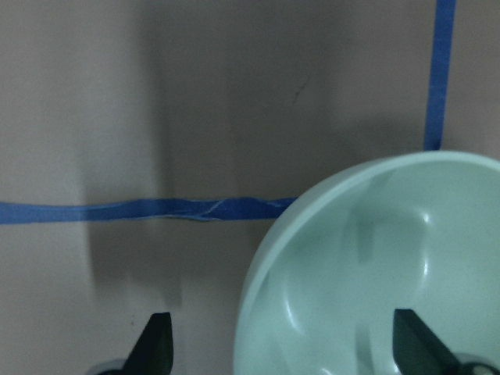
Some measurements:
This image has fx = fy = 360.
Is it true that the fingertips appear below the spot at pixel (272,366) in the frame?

no

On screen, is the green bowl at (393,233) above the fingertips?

yes

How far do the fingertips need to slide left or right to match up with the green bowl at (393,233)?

right: 5.4 cm

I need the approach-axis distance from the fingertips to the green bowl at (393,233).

~1.4 cm

